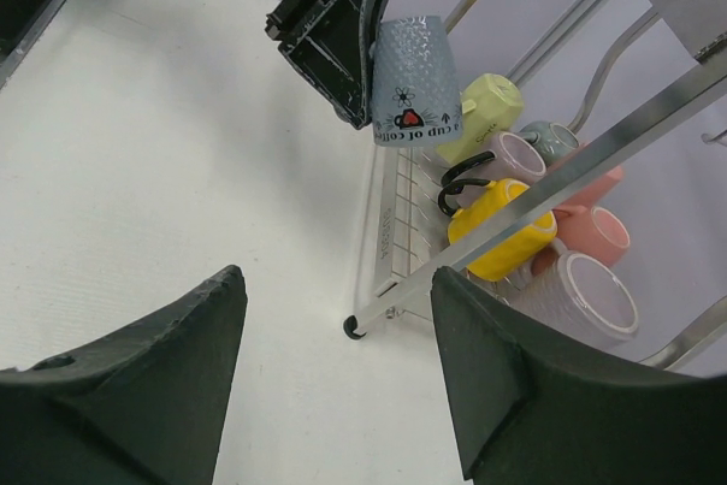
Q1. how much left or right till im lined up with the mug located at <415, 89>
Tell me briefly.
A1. Maybe 52 millimeters right.

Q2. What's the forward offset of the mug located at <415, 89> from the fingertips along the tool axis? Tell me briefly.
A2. The mug located at <415, 89>: 201 millimeters.

